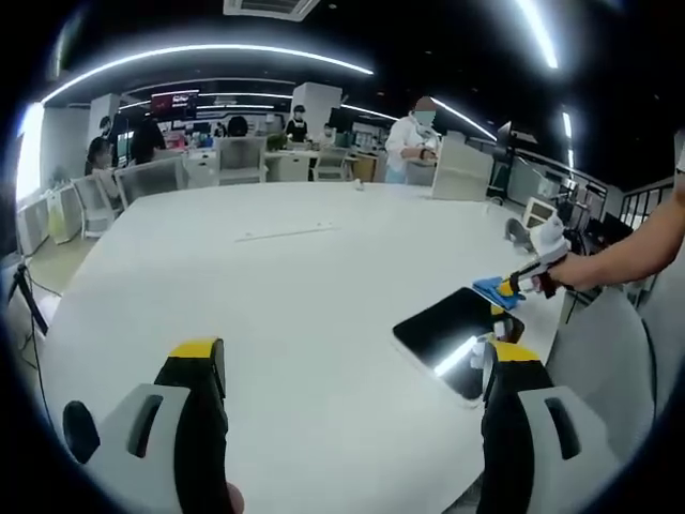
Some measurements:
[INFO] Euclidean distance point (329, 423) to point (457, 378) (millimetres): 174
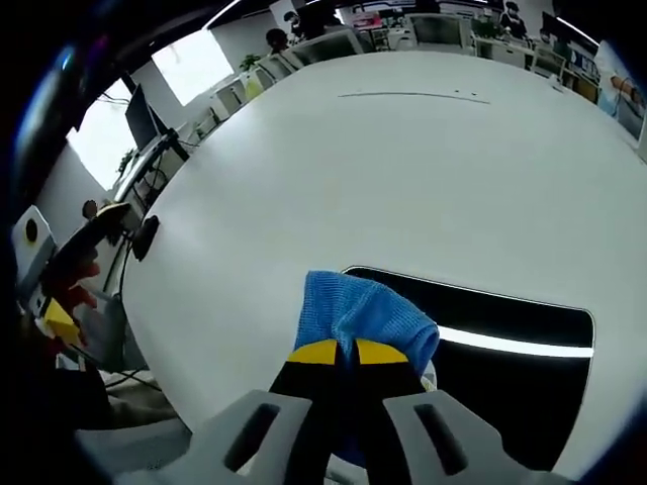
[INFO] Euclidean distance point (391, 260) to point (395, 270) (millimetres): 9
